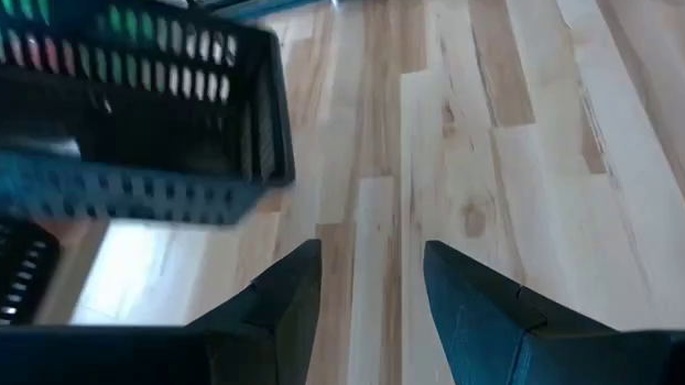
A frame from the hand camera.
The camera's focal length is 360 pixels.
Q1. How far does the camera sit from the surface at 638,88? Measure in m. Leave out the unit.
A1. 0.329

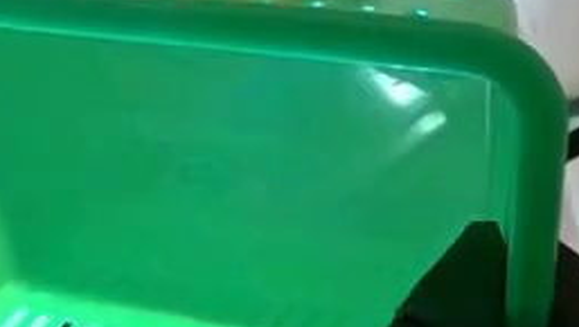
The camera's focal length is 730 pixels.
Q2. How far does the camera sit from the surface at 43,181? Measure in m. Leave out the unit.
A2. 0.184

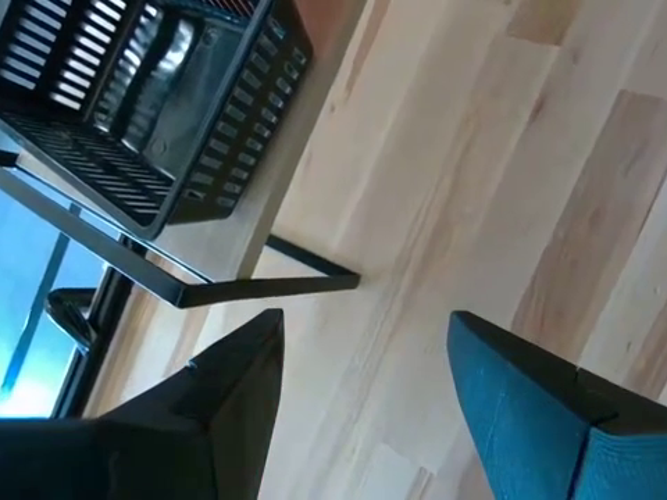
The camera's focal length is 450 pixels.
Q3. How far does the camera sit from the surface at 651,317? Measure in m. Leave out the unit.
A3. 0.262

